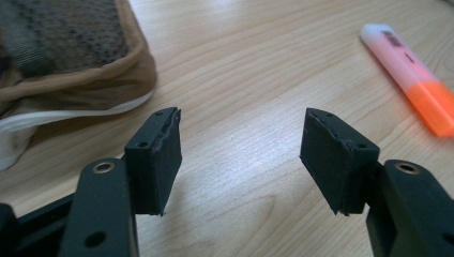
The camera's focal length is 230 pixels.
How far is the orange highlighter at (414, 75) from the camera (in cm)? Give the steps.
Real span ≈ 2.4 cm
Opposite edges: (400, 87), (426, 67)
Apparent span = √((426 − 400)² + (87 − 67)²) = 33 px
Distance = focal length × real span ÷ apparent span = 230 × 2.4 ÷ 33 = 16.7 cm
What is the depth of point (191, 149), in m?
0.136
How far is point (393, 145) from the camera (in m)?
0.152
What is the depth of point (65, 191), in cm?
11.5
